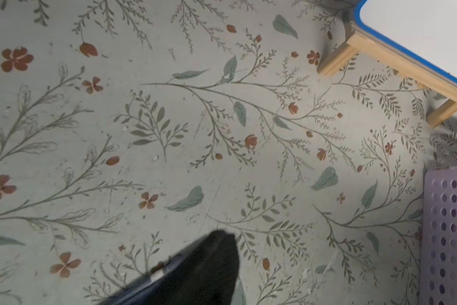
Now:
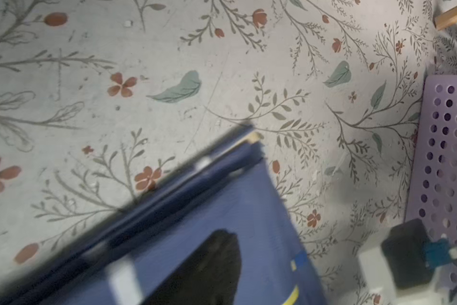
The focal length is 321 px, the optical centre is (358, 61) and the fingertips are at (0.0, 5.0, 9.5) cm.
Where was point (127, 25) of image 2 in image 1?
[154, 159]
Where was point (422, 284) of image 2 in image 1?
out of view
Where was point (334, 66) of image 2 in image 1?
[320, 172]
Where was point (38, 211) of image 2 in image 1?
[86, 292]
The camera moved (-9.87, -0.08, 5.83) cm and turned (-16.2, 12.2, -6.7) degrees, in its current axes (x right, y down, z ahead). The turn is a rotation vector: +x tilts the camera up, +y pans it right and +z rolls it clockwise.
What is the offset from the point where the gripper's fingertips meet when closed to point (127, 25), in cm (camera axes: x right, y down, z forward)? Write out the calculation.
Same point in image 1: (154, 159)
Lens distortion: small
With the camera's turn undone = (154, 159) rotated by (16.2, -12.2, 6.7) degrees = (46, 42)
Disparity in x = 46 - 127 = -81 px
Pixels from centre = 46 - 358 = -312 px
Depth = (focal length * move right - pixels from centre * move ahead) / disparity = (321 * (-9.87) - (-312) * 5.83) / (-81) = (-3168.27 - (-1818.96)) / (-81) = -1349.31 / (-81) = 16.7 cm
Right of the camera = (x - centre x) * depth / focal length = (127 - 358) * 16.7 / 321 = -12.0 cm
Down from the camera = (y - centre y) * depth / focal length = (25 - 61) * 16.7 / 321 = -1.9 cm
Offset = (right, down, depth) - fingertips = (-12.0, -1.9, 16.7) - (0.0, 5.0, 9.5) = (-12.0, -6.9, 7.2) cm
Would closing now pinch that exact spot? no
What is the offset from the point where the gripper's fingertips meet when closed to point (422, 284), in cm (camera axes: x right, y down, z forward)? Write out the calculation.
Same point in image 1: out of view, so can't triangulate
Estimated depth ≈ 21.2 cm
Right of the camera ≈ 4.2 cm
Down from the camera ≈ 13.8 cm
Offset = (right, down, depth) - fingertips = (4.2, 13.8, 21.2) - (0.0, 5.0, 9.5) = (4.2, 8.8, 11.7) cm
Would closing now pinch that exact spot? no
